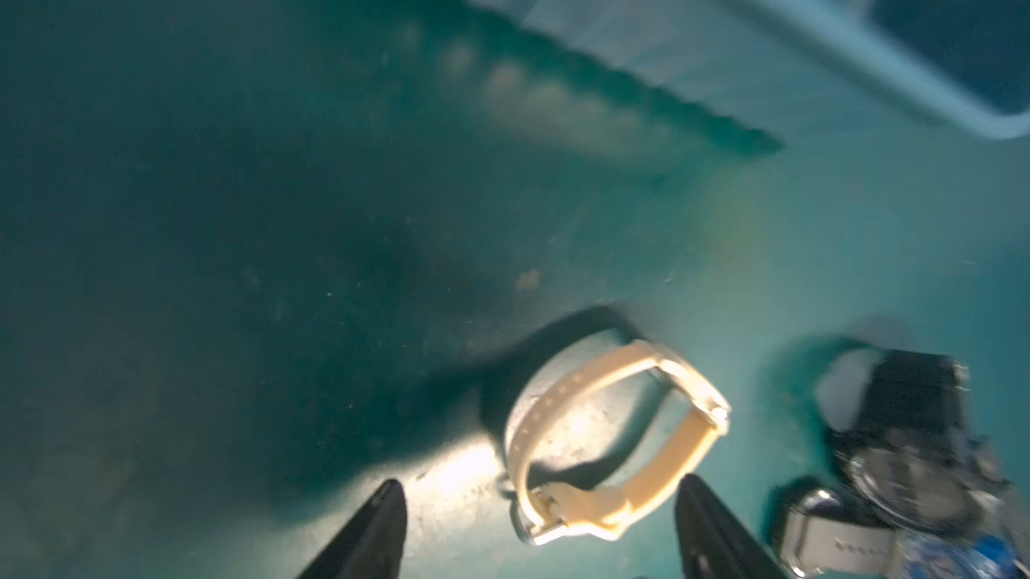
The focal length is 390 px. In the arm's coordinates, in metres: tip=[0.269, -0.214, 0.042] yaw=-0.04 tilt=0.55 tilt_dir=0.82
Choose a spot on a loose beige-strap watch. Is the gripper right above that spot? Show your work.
Loose beige-strap watch: pixel (584, 381)
Going straight down, the gripper lands at: (508, 422)
Error right in the picture ≈ 0.023 m
Error up in the picture ≈ 0.013 m
Picture right, in the arm's axes = (cos(yaw), sin(yaw)) = (cos(-0.04), sin(-0.04)) = (0.999, -0.040)
Picture up, in the arm's axes = (-sin(yaw), cos(yaw)) = (0.040, 0.999)
Move = error right × picture right + error up × picture up = 0.023 × (0.999, -0.040) + 0.013 × (0.040, 0.999) = (0.023, 0.012) m
Goal = tip + move = (0.269, -0.214) + (0.023, 0.012) = (0.292, -0.202) m
Distance to move = √(0.023² + 0.012²) = 0.026 m
Lined up (within 0.02 m)? 0.026 ≥ 0.02, so no
